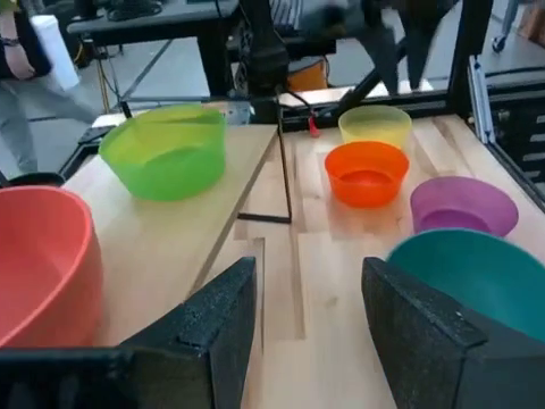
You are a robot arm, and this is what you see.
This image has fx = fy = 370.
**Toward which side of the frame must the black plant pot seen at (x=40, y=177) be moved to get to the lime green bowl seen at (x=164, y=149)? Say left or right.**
right

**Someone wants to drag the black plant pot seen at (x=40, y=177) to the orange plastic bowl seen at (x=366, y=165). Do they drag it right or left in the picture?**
right

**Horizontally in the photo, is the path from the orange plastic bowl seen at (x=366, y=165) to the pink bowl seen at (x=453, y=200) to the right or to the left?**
right

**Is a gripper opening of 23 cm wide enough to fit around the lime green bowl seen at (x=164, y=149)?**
yes

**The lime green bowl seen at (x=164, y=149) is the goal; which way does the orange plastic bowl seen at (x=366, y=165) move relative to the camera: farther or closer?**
closer

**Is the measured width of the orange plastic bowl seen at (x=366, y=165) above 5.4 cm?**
yes

